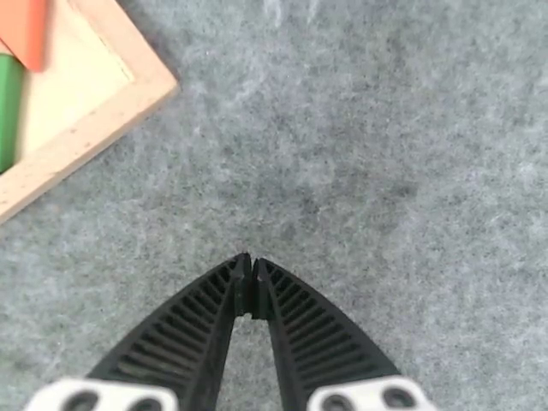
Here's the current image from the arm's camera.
[request] What's the length of the vector from point (x=286, y=121) to point (x=390, y=188)? Measure in centimeters. Leave out the unit.
[reply] 4.8
[request] How far back from the lens is point (x=286, y=121)? Measure in centimeters. Leave out the unit.
[reply] 14.6
[request] Taking 8 cm as the threshold, is point (x=192, y=41) beyond it from the camera? Return a boolean.
[reply] true
[request] Looking at this photo, what's the depth of point (x=275, y=217)? Measure in centimeters. Leave out the unit.
[reply] 14.6
